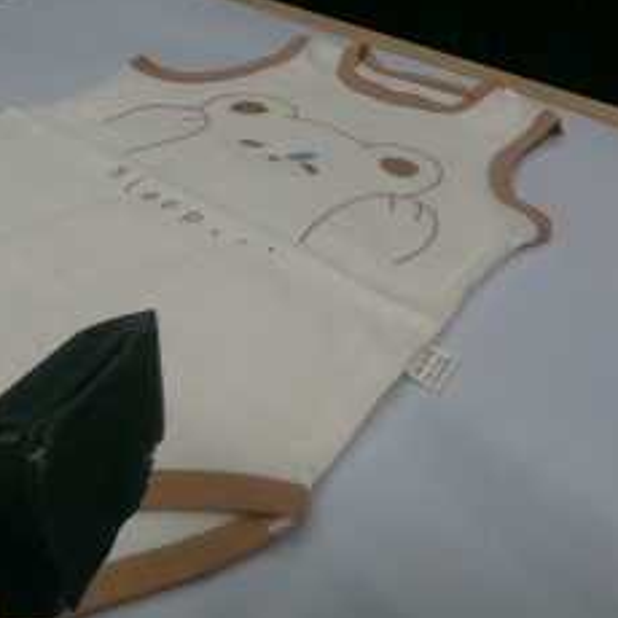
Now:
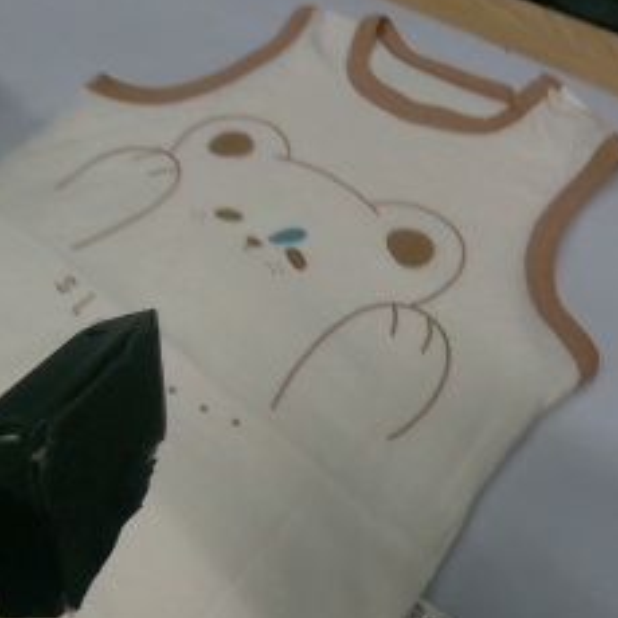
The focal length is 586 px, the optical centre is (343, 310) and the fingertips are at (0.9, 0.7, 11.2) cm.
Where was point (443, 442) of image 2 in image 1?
[439, 265]
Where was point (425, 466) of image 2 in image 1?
[426, 276]
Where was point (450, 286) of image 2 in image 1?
[432, 187]
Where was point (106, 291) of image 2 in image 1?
[154, 176]
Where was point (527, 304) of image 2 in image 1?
[494, 197]
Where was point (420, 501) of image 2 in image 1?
[424, 293]
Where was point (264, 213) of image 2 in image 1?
[280, 144]
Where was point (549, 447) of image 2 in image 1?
[519, 275]
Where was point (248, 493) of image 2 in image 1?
[285, 285]
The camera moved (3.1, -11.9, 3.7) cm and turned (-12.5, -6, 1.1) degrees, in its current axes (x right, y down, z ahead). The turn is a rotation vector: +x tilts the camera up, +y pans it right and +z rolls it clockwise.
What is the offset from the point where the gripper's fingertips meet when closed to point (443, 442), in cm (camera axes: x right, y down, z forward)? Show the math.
In image 1: (439, 265)
Lens distortion: small
Corrected for the turn = (439, 265) rotated by (12.5, 6, -1.1) degrees = (507, 127)
Shift in y = 127 - 442 = -315 px
Pixels from centre = 127 - 310 = -183 px
Depth = (focal length · move down - pixels from centre · move ahead) / shift = (586 · (-11.9) - (-183) · 3.7) / (-315) = (-6973.4 - (-677.1)) / (-315) = -6296.3 / (-315) = 20.0 cm
Right of the camera = (x - centre x) · depth / focal length = (443 - 343) · 20.0 / 586 = 3.4 cm
Down from the camera = (y - centre y) · depth / focal length = (442 - 310) · 20.0 / 586 = 4.5 cm
From the fingertips = (right, down, depth) - fingertips = (3.4, 4.5, 20.0) - (0.9, 0.7, 11.2) = (2.5, 3.8, 8.8) cm
Between the fingers? no
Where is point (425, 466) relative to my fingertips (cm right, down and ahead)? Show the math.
In image 1: (426, 276)
Lens distortion: small
Corrected for the turn = (426, 276) rotated by (12.5, 6, -1.1) degrees = (493, 139)
Shift in y = 139 - 466 = -327 px
Pixels from centre = 139 - 310 = -171 px
Depth = (focal length · move down - pixels from centre · move ahead) / shift = (586 · (-11.9) - (-171) · 3.7) / (-327) = (-6973.4 - (-632.7)) / (-327) = -6340.7 / (-327) = 19.4 cm
Right of the camera = (x - centre x) · depth / focal length = (425 - 343) · 19.4 / 586 = 2.7 cm
Down from the camera = (y - centre y) · depth / focal length = (466 - 310) · 19.4 / 586 = 5.2 cm
From the fingertips = (right, down, depth) - fingertips = (2.7, 5.2, 19.4) - (0.9, 0.7, 11.2) = (1.8, 4.5, 8.2) cm
Between the fingers? no
